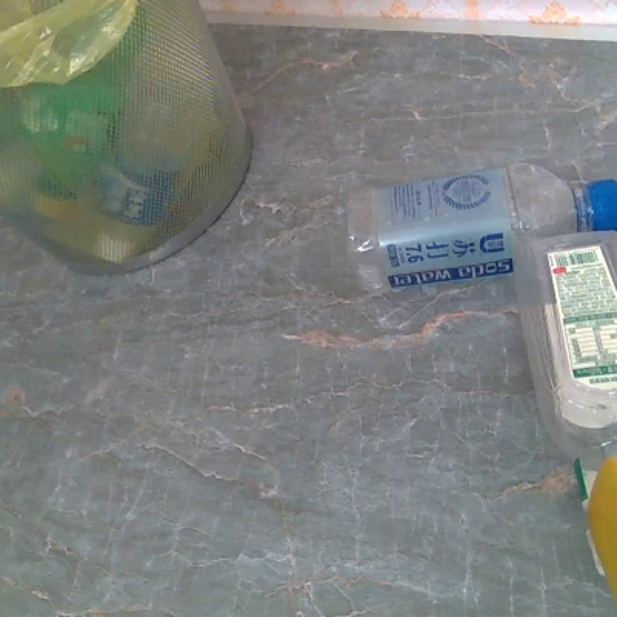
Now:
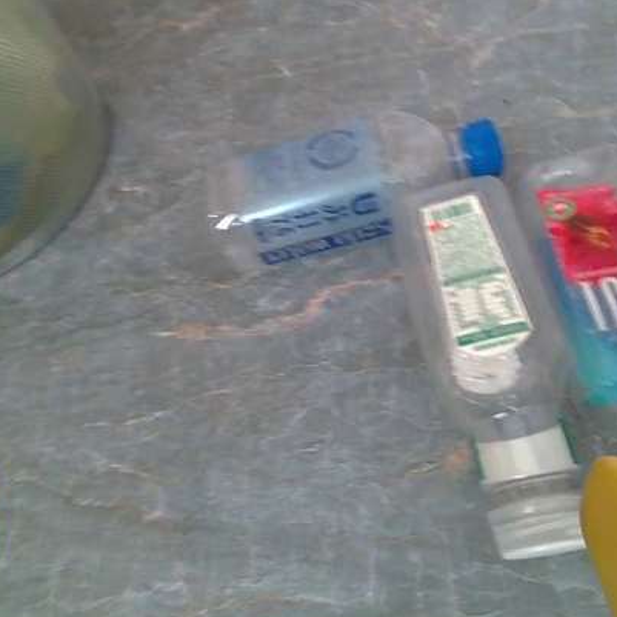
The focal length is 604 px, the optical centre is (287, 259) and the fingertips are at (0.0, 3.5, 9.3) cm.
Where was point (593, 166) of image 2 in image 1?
out of view
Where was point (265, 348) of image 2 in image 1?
[382, 361]
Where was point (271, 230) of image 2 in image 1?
[404, 256]
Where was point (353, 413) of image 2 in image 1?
[460, 428]
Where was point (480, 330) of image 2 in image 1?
[596, 365]
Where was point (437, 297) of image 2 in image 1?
[557, 332]
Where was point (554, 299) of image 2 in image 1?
out of view
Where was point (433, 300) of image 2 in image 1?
[551, 335]
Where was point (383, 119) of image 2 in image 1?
[514, 169]
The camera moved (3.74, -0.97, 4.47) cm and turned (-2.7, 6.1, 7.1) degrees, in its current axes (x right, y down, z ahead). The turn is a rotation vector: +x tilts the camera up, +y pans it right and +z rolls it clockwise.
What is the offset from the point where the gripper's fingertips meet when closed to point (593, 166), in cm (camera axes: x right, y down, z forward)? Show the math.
Same point in image 1: out of view, so can't triangulate
Estimated depth: about 28.0 cm
Right of the camera = (x - centre x) * depth / focal length = (593 - 287) * 28.0 / 604 = 14.2 cm
Down from the camera = (y - centre y) * depth / focal length = (166 - 259) * 28.0 / 604 = -4.3 cm
Offset = (right, down, depth) - fingertips = (14.2, -4.3, 28.0) - (0.0, 3.5, 9.3) = (14.2, -7.8, 18.7) cm
Would the fingertips close on that exact spot? no
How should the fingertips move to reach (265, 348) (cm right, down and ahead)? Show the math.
Same point in image 1: (382, 361)
Lens distortion: small
Without the rotation = (382, 361) rotated by (2.7, -6.1, -7.1) degrees = (327, 323)
Disparity in x = 327 - 265 = 62 px
Pixels from centre = 327 - 287 = 40 px
Depth = (focal length * move right - pixels from centre * move ahead) / disparity = (604 * 3.74 - 40 * 4.47) / 62 = (2258.96 - 178.8) / 62 = 2080.16 / 62 = 33.6 cm
Right of the camera = (x - centre x) * depth / focal length = (265 - 287) * 33.6 / 604 = -1.2 cm
Down from the camera = (y - centre y) * depth / focal length = (348 - 259) * 33.6 / 604 = 5.0 cm
Offset = (right, down, depth) - fingertips = (-1.2, 5.0, 33.6) - (0.0, 3.5, 9.3) = (-1.2, 1.5, 24.3) cm
Would the fingertips close on that exact spot? no
